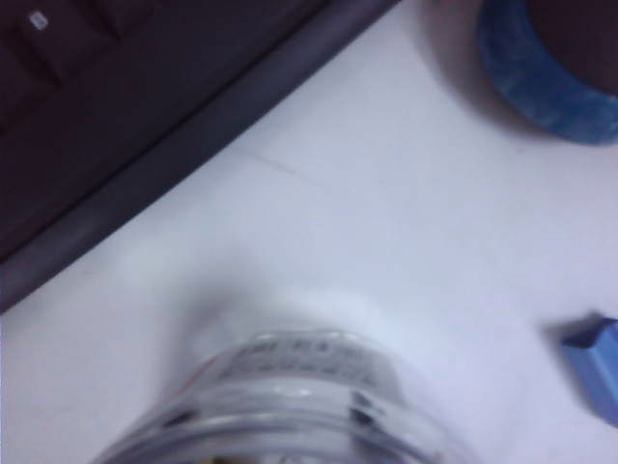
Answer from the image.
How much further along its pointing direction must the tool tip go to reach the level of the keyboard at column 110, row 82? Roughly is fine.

The keyboard at column 110, row 82: 0.05 metres.

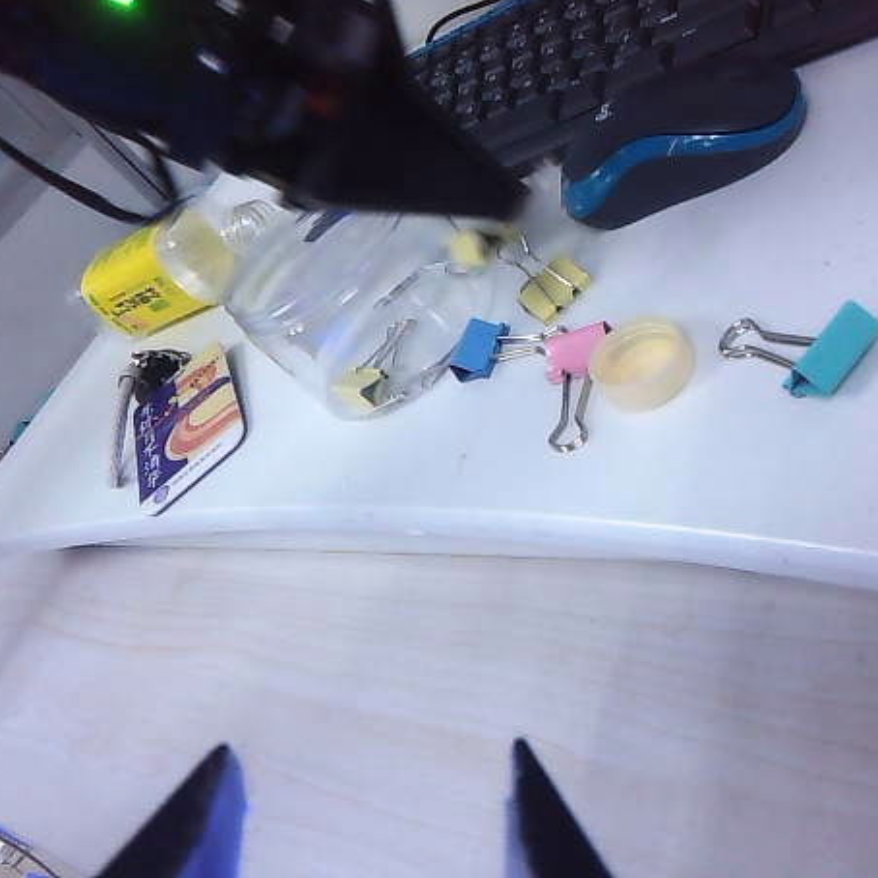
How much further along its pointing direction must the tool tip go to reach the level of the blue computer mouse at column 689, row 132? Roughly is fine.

The blue computer mouse at column 689, row 132: 0.27 metres.

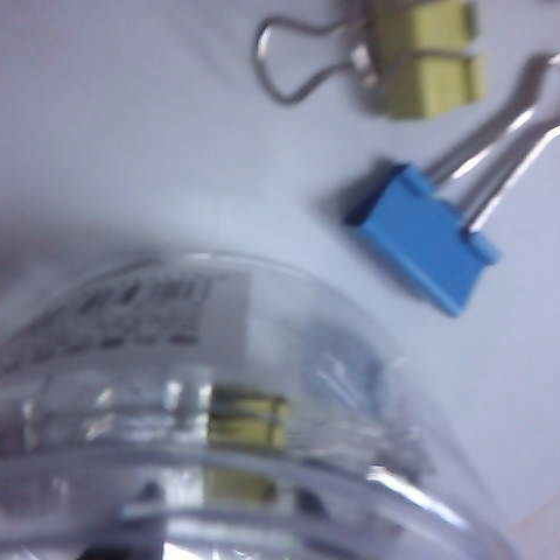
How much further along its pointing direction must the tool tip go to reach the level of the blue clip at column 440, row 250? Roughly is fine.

The blue clip at column 440, row 250: 0.02 metres.

